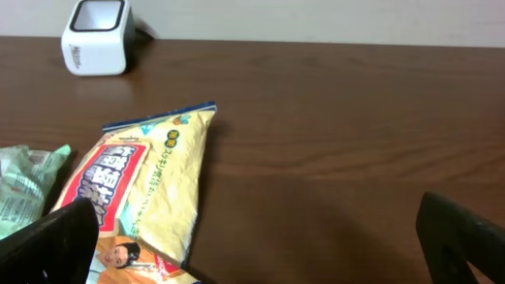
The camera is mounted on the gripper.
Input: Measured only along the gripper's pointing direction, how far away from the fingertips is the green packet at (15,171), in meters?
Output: Something like 0.141 meters.
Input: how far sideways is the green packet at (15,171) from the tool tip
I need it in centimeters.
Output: 19.7 centimeters left or so.
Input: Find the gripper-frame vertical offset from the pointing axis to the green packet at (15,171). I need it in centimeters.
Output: Shift 8.0 centimeters down.
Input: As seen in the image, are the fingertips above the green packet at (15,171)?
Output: No.
